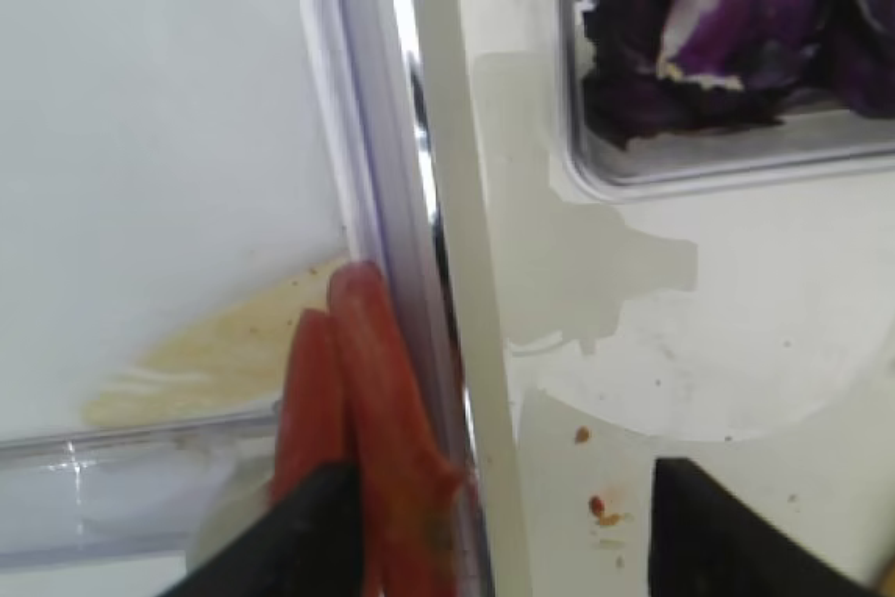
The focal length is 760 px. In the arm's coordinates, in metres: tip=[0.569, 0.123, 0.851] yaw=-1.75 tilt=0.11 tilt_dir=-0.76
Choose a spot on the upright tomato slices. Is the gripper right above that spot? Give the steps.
Upright tomato slices: pixel (399, 516)
Going straight down, the gripper lands at: (486, 380)
Offset right in the picture: about -0.018 m
Offset up in the picture: about -0.009 m
Picture right, in the arm's axes = (cos(yaw), sin(yaw)) = (cos(-1.75), sin(-1.75)) = (-0.178, -0.984)
Picture up, in the arm's axes = (-sin(yaw), cos(yaw)) = (0.984, -0.178)
Move = offset right * picture right + offset up * picture up = -0.018 * (-0.178, -0.984) + (-0.009) * (0.984, -0.178) = (-0.006, 0.019) m
Goal = tip + move = (0.569, 0.123) + (-0.006, 0.019) = (0.563, 0.142) m
Length of the move = sqrt((-0.006)^2 + 0.019^2) = 0.01992 m
Lined up (within 0.02 m)? 0.01992 < 0.02, so yes
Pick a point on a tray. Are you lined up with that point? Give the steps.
Tray: pixel (703, 358)
Going straight down, the gripper lands at: (486, 380)
Offset right in the picture: about 0.052 m
Offset up in the picture: about 0.005 m
Picture right, in the arm's axes = (cos(yaw), sin(yaw)) = (cos(-1.75), sin(-1.75)) = (-0.178, -0.984)
Picture up, in the arm's axes = (-sin(yaw), cos(yaw)) = (0.984, -0.178)
Move = offset right * picture right + offset up * picture up = 0.052 * (-0.178, -0.984) + 0.005 * (0.984, -0.178) = (-0.004, -0.052) m
Goal = tip + move = (0.569, 0.123) + (-0.004, -0.052) = (0.565, 0.071) m
Length of the move = sqrt((-0.004)^2 + (-0.052)^2) = 0.052 m
Lined up (within 0.02 m)? 0.052 >= 0.02, so no
